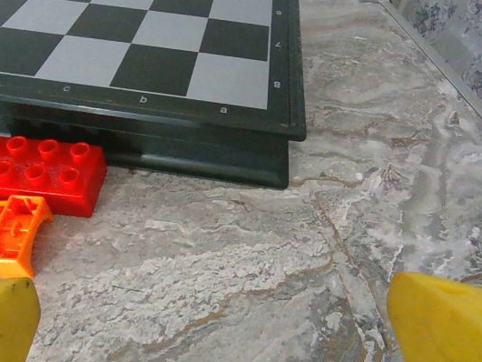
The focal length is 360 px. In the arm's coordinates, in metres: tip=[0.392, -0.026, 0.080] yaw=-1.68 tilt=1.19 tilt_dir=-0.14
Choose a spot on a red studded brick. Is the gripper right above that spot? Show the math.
Red studded brick: pixel (29, 173)
Spot straight below the gripper: (205, 356)
Error right in the picture ≈ -0.082 m
Error up in the picture ≈ 0.070 m
Picture right, in the arm's axes = (cos(yaw), sin(yaw)) = (cos(-1.68), sin(-1.68)) = (-0.109, -0.994)
Picture up, in the arm's axes = (-sin(yaw), cos(yaw)) = (0.994, -0.109)
Move = error right * picture right + error up * picture up = -0.082 * (-0.109, -0.994) + 0.070 * (0.994, -0.109) = (0.079, 0.074) m
Goal = tip + move = (0.392, -0.026) + (0.079, 0.074) = (0.471, 0.048) m
Distance to move = sqrt(0.079^2 + 0.074^2) = 0.108 m
Lined up (within 0.02 m)? 0.108 >= 0.02, so no
